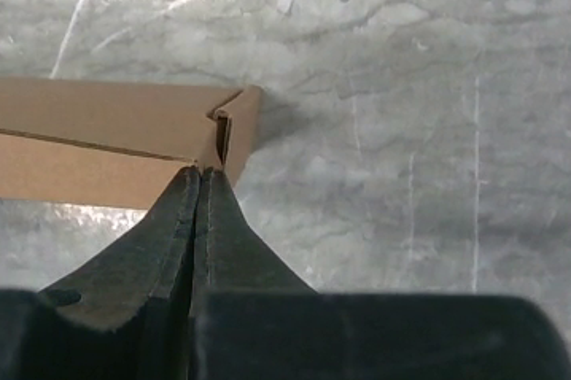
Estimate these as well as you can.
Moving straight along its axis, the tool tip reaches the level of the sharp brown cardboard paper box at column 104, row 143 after one centimetre.
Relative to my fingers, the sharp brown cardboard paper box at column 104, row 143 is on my left.
